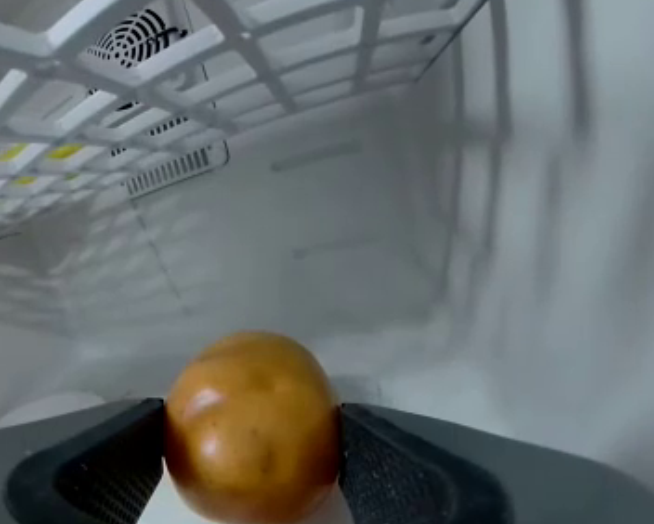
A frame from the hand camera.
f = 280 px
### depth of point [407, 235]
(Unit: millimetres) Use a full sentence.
In camera coordinates, point [407, 235] has a depth of 175 mm.

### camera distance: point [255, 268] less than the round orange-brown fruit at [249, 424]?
no

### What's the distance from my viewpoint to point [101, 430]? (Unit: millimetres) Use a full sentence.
From where the picture was taken, point [101, 430] is about 47 mm away.

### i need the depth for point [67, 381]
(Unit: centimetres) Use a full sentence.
The camera is separated from point [67, 381] by 17.6 cm.

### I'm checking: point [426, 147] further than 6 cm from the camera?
yes

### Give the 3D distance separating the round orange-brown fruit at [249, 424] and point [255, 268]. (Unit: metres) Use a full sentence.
distance from the round orange-brown fruit at [249, 424] to point [255, 268] is roughly 0.126 m

